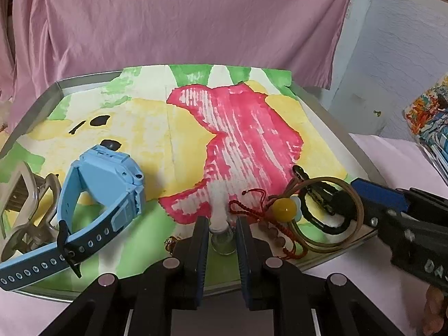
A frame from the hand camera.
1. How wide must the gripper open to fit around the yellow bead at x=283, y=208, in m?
0.019m
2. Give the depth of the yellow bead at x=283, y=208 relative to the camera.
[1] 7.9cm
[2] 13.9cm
2
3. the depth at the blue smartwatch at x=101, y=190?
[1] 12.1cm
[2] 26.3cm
1
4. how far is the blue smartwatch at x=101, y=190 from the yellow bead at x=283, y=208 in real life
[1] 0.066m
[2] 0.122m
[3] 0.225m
2
